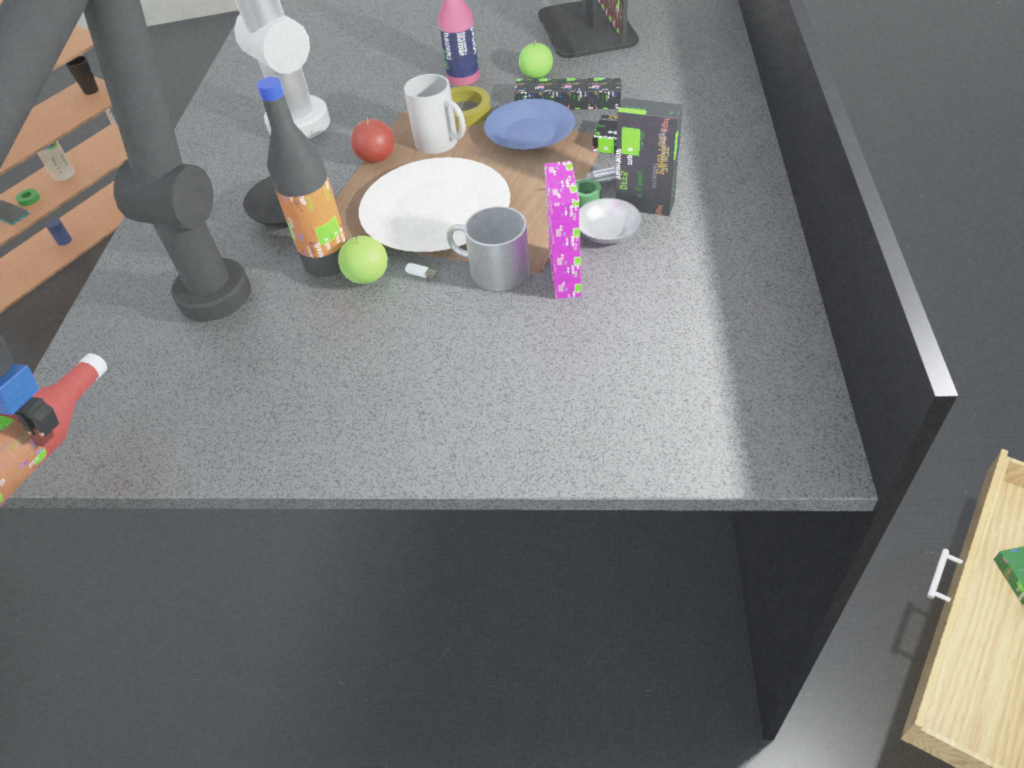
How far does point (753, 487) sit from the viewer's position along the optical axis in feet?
3.083

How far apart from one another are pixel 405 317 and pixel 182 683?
3.492 ft

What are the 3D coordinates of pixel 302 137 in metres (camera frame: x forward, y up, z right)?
(1.097, 0.335, -0.285)

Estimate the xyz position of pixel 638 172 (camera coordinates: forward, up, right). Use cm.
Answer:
(122.8, 32.2, 19.3)

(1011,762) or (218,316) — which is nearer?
(218,316)

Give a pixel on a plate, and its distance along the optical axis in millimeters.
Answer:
(529, 124), 1461 millimeters

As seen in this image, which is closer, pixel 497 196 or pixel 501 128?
pixel 497 196

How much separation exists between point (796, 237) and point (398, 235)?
0.611 meters

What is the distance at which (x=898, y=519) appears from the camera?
6.005 feet

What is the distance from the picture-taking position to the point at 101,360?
103.0cm

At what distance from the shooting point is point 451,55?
5.049ft

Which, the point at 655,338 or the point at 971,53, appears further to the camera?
the point at 971,53

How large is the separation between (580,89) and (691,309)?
1.838 feet

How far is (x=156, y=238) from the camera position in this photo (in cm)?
134.1

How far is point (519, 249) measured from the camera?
1147mm

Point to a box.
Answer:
(648,154)

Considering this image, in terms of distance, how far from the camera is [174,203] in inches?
41.04

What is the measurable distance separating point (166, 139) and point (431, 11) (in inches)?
38.03

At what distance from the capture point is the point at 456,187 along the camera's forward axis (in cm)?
135.5
